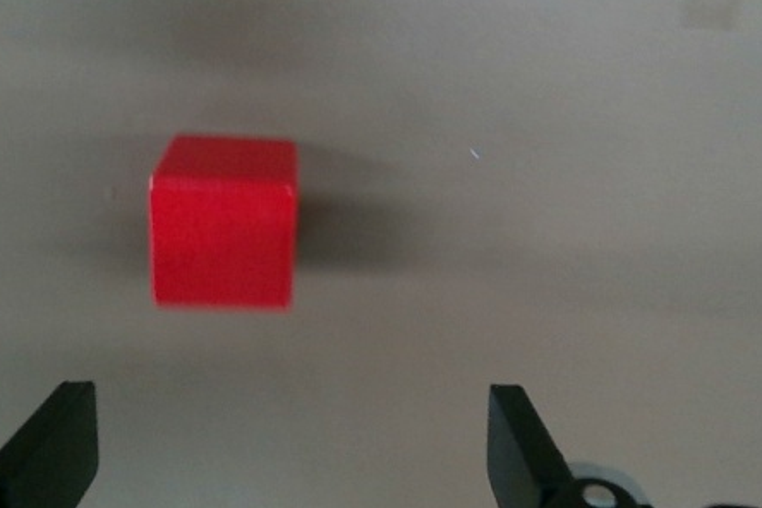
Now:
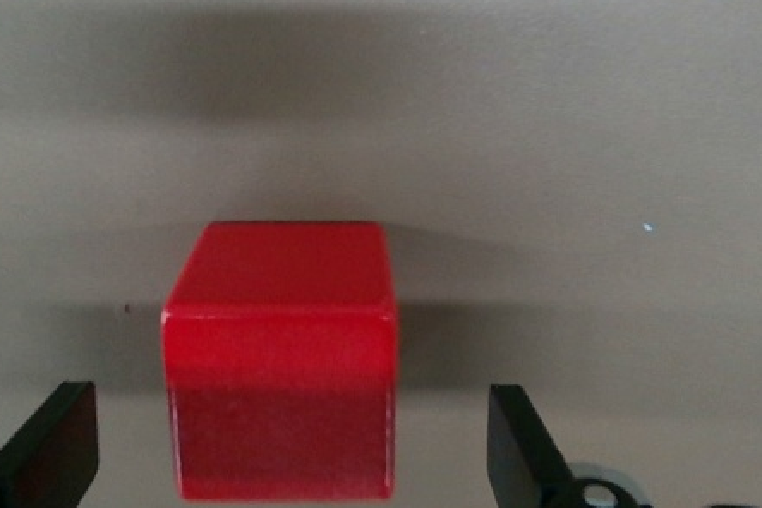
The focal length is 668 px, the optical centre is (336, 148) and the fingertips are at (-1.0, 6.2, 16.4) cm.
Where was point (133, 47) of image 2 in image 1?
out of view
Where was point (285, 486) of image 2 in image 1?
[224, 298]
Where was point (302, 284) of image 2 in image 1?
[240, 170]
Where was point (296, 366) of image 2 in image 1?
[234, 222]
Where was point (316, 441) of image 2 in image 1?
[244, 269]
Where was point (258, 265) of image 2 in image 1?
[211, 159]
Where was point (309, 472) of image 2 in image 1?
[239, 289]
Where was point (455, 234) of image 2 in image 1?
[346, 150]
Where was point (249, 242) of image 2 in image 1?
[205, 146]
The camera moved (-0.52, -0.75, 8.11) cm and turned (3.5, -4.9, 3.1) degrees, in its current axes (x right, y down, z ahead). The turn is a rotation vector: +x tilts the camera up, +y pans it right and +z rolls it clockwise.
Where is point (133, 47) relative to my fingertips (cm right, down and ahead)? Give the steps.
Same point in image 1: out of view, so can't triangulate
Depth ≈ 16.9 cm
Right of the camera = (x - centre x) * depth / focal length = (133 - 336) * 16.9 / 668 = -5.1 cm
Down from the camera = (y - centre y) * depth / focal length = (47 - 148) * 16.9 / 668 = -2.6 cm
Offset = (right, down, depth) - fingertips = (-5.1, -2.6, 16.9) - (-1.0, 6.2, 16.4) = (-4.1, -8.8, 0.5) cm
Between the fingers? no
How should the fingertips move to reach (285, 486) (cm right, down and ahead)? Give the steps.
Same point in image 1: (224, 298)
Lens distortion: small
Corrected for the turn = (224, 298) rotated by (-3.5, 4.9, -3.1) degrees = (290, 344)
Parallax in y = 344 - 486 = -142 px
Pixels from centre = 344 - 148 = 196 px
Depth = (focal length * move down - pixels from centre * move ahead) / parallax = (668 * (-0.75) - 196 * 8.11) / (-142) = (-501 - 1589.56) / (-142) = -2090.56 / (-142) = 14.7 cm
Right of the camera = (x - centre x) * depth / focal length = (285 - 336) * 14.7 / 668 = -1.1 cm
Down from the camera = (y - centre y) * depth / focal length = (486 - 148) * 14.7 / 668 = 7.4 cm
Offset = (right, down, depth) - fingertips = (-1.1, 7.4, 14.7) - (-1.0, 6.2, 16.4) = (-0.1, 1.2, -1.7) cm
Between the fingers? maybe
